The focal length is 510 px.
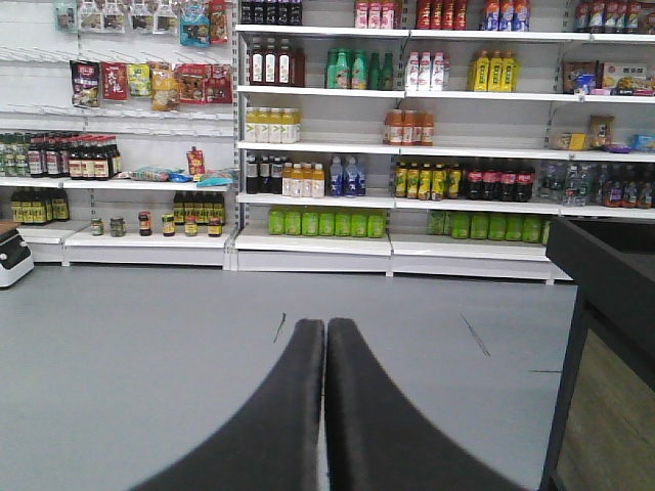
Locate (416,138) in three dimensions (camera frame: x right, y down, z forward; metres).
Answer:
(0.504, -0.502, 2.809)

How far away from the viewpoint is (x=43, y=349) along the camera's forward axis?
6.420 feet

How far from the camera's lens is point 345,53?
2.61 m

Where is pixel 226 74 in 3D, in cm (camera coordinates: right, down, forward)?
(-55.9, -88.2, 289.2)

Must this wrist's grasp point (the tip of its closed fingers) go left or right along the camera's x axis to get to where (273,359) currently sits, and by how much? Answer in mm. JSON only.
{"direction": "left", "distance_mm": 195}

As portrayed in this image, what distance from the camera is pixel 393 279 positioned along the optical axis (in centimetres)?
276.6

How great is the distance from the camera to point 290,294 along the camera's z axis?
253.7 cm

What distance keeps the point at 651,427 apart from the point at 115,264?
8.660ft

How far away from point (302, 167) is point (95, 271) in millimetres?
1251

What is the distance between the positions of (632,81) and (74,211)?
3.29 m

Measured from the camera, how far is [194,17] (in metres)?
2.80

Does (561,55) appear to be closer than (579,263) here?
No

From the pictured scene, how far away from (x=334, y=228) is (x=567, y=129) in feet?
4.78

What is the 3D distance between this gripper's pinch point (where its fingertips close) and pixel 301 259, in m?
2.68

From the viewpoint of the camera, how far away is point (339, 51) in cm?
261.6

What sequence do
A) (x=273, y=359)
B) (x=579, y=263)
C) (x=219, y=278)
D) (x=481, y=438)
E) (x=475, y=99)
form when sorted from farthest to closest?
(x=475, y=99), (x=219, y=278), (x=273, y=359), (x=481, y=438), (x=579, y=263)

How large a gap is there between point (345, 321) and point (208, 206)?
2.98m

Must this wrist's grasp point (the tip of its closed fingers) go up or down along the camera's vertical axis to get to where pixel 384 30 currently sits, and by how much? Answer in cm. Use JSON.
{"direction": "up", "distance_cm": 103.9}

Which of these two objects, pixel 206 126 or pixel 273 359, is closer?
pixel 273 359

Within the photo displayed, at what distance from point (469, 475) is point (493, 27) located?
2858 millimetres

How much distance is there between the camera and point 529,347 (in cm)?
210.0

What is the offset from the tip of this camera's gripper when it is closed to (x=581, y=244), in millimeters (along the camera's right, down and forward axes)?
(527, 3, 927)

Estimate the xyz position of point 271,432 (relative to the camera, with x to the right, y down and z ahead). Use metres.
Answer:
(-0.007, 0.029, 0.071)

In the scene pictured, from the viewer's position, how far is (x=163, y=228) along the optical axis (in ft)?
9.43

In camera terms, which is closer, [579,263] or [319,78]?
[579,263]

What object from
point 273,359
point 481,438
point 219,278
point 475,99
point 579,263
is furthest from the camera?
point 475,99

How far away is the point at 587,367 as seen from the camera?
1.12m
